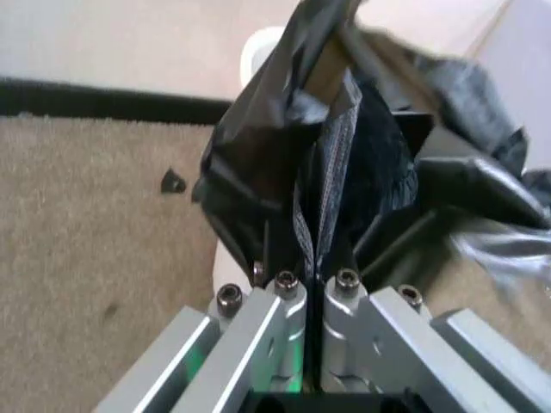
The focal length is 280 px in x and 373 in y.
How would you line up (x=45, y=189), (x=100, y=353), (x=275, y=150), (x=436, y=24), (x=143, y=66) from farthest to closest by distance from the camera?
(x=436, y=24), (x=143, y=66), (x=45, y=189), (x=100, y=353), (x=275, y=150)

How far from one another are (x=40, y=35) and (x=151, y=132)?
19.3cm

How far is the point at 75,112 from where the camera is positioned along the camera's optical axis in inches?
19.56

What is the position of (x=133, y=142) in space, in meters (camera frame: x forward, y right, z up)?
(0.526, -0.267, 0.094)

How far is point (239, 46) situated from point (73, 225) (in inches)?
15.00

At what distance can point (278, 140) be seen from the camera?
123 millimetres

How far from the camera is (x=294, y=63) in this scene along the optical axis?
125 millimetres

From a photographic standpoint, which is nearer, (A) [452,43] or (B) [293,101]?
(B) [293,101]

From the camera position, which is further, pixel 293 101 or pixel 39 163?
pixel 39 163

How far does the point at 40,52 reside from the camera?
0.43 m

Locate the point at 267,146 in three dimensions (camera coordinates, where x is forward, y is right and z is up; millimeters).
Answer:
(126, -3, 21)

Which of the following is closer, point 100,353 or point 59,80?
point 100,353

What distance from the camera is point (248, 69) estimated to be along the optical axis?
26.6 centimetres

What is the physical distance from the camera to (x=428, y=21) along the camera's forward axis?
72.8 cm

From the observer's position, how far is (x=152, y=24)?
1.553ft

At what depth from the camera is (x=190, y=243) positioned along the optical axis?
46.1cm

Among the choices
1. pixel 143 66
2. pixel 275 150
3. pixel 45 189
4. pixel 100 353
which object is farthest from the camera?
pixel 143 66

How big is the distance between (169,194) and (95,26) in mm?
228

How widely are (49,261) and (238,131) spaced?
0.38 metres

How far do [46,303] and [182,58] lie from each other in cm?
37.2

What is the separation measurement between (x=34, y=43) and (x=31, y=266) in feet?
0.84

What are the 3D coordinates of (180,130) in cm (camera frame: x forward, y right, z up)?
(59.0, -19.8, 12.5)

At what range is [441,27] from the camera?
30.00 inches
